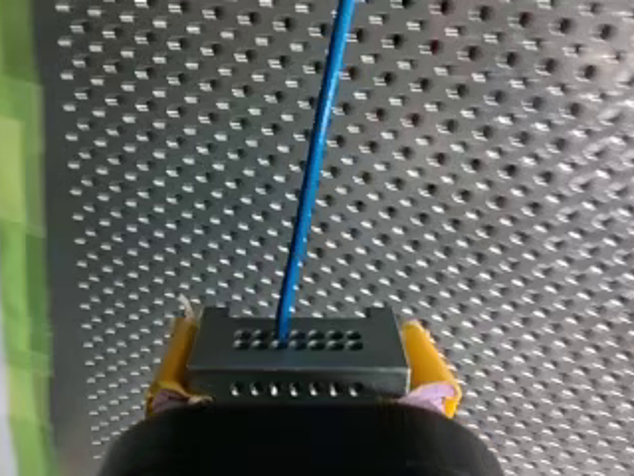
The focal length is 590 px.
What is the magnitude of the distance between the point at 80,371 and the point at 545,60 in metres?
0.419

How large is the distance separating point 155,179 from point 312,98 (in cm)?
11.9

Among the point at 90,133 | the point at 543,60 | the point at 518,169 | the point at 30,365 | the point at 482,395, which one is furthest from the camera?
the point at 30,365

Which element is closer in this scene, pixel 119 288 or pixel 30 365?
pixel 119 288

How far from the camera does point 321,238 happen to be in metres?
0.392

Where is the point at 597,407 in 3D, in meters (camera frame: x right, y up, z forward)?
(0.196, -0.119, 0.425)

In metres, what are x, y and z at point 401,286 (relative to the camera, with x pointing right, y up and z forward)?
(0.056, -0.032, 0.400)

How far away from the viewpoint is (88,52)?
0.355m

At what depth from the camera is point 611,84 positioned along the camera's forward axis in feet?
1.040

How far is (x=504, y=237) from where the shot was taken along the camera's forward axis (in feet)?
1.213

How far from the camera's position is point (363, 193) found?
37.0cm

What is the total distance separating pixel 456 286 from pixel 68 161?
0.887 ft

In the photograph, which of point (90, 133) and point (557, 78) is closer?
point (557, 78)

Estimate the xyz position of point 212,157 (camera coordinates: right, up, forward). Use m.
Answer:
(-0.066, 0.051, 0.375)

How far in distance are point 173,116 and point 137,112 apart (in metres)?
0.023

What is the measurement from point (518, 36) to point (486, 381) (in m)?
0.236

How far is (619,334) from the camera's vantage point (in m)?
0.391

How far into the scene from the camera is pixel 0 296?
469 mm

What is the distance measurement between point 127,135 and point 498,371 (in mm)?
297

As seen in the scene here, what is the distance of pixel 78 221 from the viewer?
1.370ft

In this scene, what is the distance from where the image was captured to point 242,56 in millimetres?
341

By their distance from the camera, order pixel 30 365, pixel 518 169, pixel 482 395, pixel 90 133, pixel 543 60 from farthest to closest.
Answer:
pixel 30 365, pixel 482 395, pixel 90 133, pixel 518 169, pixel 543 60

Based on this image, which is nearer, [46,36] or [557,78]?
[557,78]
